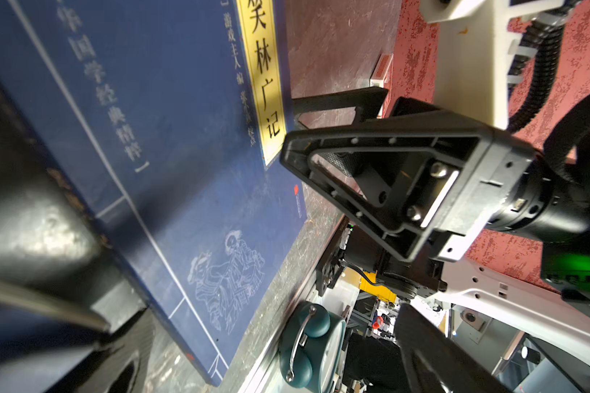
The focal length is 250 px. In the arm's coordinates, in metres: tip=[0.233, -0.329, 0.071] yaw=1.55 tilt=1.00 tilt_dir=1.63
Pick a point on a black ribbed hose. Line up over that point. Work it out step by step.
Black ribbed hose: pixel (542, 37)
Going straight down, the gripper lands at: (202, 279)
Offset right in the image ≈ 0.134 m
Offset up in the image ≈ 0.098 m
Image right, in the arm's axes = (cos(yaw), sin(yaw)) = (cos(1.55), sin(1.55)) = (0.021, 1.000)
Image up, in the arm's axes = (-sin(yaw), cos(yaw)) = (-1.000, 0.021)
Move = offset right × image right + offset up × image up = 0.134 × (0.021, 1.000) + 0.098 × (-1.000, 0.021) = (-0.095, 0.136) m
Goal = tip + move = (0.233, -0.329) + (-0.095, 0.136) = (0.138, -0.193) m
Length of the move = √((-0.095)² + 0.136²) = 0.166 m
Lined up to begin with (within 0.02 m)? 0.166 ≥ 0.02, so no
